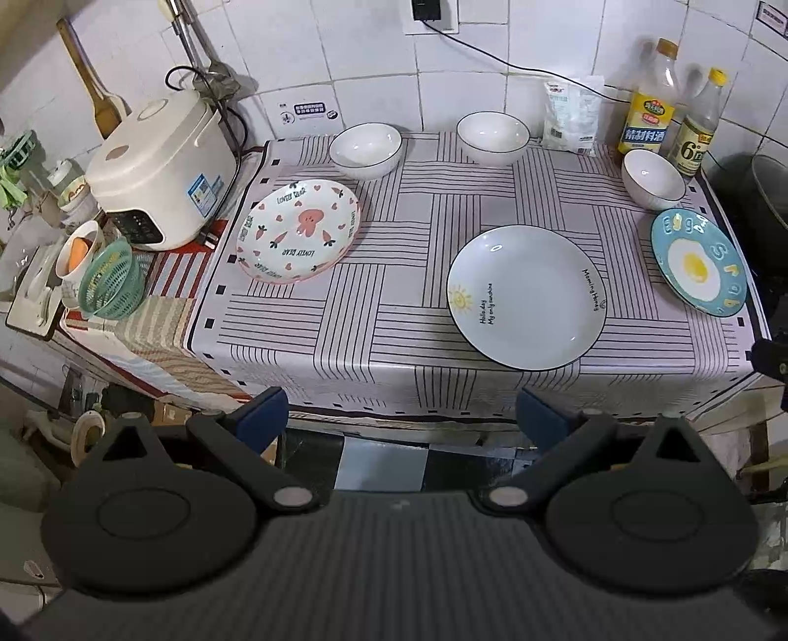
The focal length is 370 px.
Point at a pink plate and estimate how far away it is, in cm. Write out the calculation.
Pixel: (299, 232)
Opposite edges: (237, 262), (358, 201)
Span in pixels = sqrt((358 - 237)^2 + (262 - 201)^2) = 136 px
Real span ≈ 21.0 cm
Distance from the camera = focal length * real span / span in pixels = 370 * 21.0 / 136 = 57.1 cm
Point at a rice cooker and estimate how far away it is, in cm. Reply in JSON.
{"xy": [163, 170], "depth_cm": 46.4}
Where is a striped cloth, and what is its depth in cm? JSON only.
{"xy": [384, 316], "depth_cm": 48.1}
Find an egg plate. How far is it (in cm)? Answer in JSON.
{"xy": [698, 262], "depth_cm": 45.7}
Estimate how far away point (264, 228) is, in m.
0.575
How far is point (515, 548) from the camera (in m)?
0.047
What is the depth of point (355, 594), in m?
0.039
